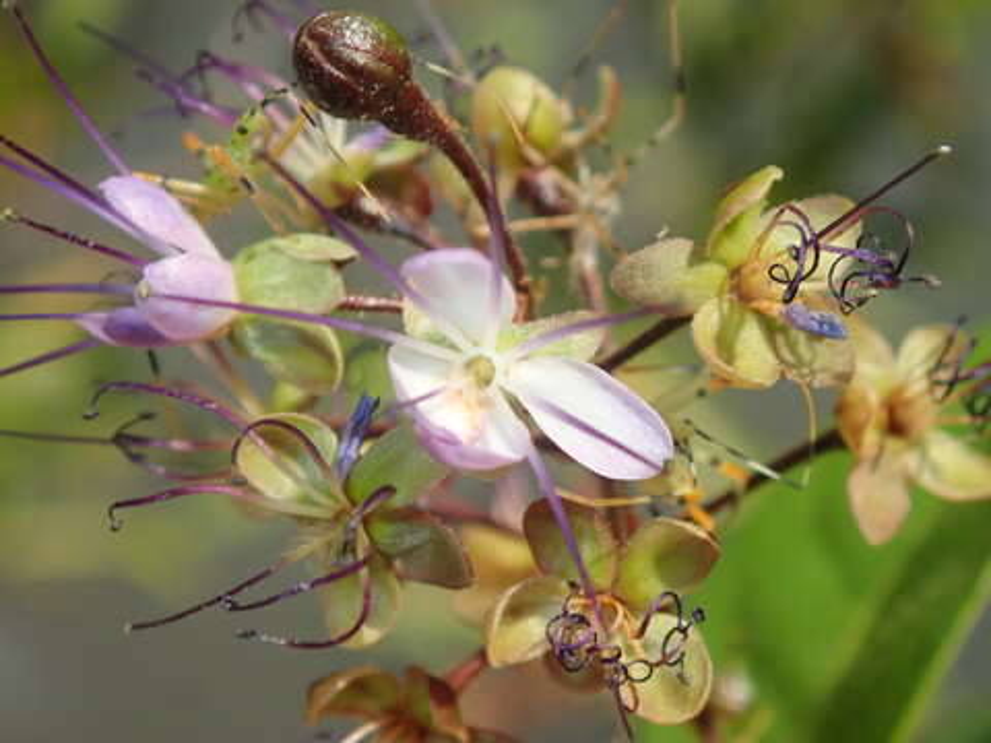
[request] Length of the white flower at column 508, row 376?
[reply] 13 millimetres.
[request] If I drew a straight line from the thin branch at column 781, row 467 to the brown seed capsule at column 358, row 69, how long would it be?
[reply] 32 millimetres.
